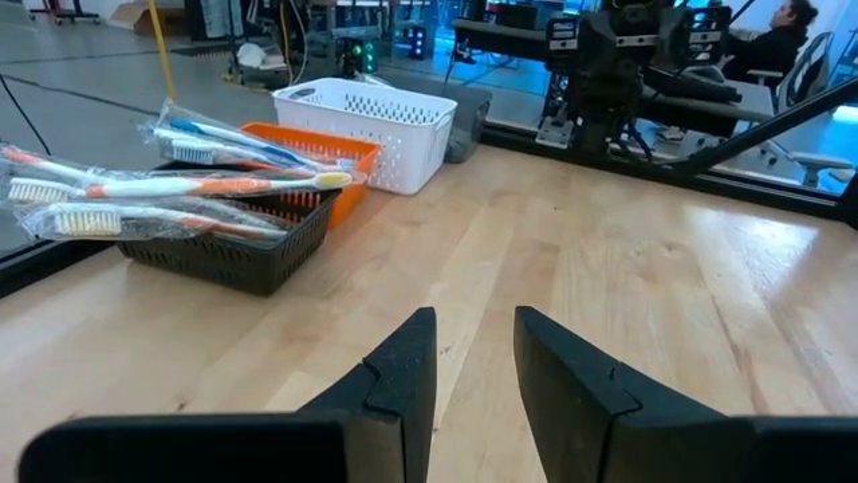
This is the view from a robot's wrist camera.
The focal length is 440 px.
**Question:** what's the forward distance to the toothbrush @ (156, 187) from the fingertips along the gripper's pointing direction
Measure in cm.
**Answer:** 20.5 centimeters

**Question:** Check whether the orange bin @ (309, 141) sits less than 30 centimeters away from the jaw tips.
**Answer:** no

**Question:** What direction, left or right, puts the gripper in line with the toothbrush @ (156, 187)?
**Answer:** left

